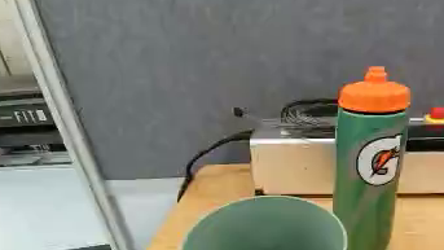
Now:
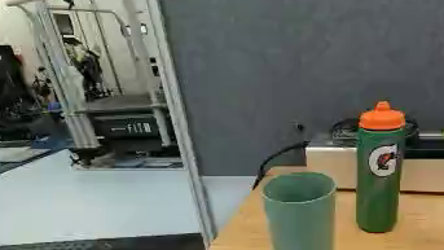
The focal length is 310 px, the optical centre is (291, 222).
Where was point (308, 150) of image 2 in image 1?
[253, 144]
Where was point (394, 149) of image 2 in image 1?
[396, 143]
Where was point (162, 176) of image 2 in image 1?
[64, 175]
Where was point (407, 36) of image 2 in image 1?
out of view
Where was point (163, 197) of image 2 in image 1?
[70, 201]
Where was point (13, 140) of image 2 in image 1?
out of view
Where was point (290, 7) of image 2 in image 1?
out of view
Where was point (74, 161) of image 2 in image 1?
out of view
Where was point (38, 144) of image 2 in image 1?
out of view
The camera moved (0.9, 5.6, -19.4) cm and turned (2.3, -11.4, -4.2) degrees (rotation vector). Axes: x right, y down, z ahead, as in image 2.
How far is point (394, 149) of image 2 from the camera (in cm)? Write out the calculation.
Same point in image 1: (396, 143)
Lens distortion: small
Corrected for the turn = (396, 143) rotated by (-2.3, 11.4, 4.2) degrees = (475, 160)
Disparity in x = 475 - 394 = 81 px
Pixels from centre = 475 - 291 = 184 px
Depth = (focal length · move right - pixels from centre · move ahead) / disparity = (310 · 0.9 - 184 · (-19.4)) / 81 = (279 - (-3569.6)) / 81 = 3848.6 / 81 = 47.5 cm
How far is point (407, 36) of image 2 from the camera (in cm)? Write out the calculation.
Same point in image 1: out of view, so can't triangulate
Depth ≈ 70.0 cm
